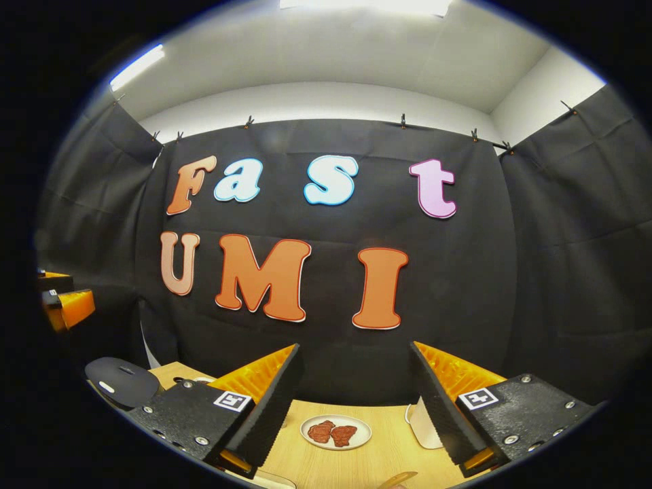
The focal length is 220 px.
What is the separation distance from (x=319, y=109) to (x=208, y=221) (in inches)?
45.00

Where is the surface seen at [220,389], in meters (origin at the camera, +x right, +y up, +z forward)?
(-0.054, -0.077, 0.072)

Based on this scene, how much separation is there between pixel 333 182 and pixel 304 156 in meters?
0.196

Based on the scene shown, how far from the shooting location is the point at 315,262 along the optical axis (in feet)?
2.379

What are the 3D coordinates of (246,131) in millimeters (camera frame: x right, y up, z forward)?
(-419, 642, 909)

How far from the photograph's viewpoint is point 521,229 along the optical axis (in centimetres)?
65.0

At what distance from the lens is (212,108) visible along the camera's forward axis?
116.8 centimetres

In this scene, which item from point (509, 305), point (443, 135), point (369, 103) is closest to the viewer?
point (509, 305)

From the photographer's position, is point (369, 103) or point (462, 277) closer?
point (462, 277)

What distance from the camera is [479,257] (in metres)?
0.666

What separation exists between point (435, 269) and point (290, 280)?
502 millimetres

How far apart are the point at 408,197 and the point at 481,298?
516 millimetres

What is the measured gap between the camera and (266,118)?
3.900ft

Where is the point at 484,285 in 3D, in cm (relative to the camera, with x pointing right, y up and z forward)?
(58.5, -17.3, 63.9)

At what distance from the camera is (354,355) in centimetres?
65.0

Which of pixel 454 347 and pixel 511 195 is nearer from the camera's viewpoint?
pixel 454 347

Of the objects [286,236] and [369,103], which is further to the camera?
[369,103]

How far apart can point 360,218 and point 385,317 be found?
394mm

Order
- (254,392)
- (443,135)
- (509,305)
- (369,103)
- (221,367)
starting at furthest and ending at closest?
(369,103), (443,135), (221,367), (509,305), (254,392)

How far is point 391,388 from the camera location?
603mm

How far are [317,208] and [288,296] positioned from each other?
0.362m

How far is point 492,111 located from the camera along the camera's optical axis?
1.305 metres

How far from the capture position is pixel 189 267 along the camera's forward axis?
0.805 meters
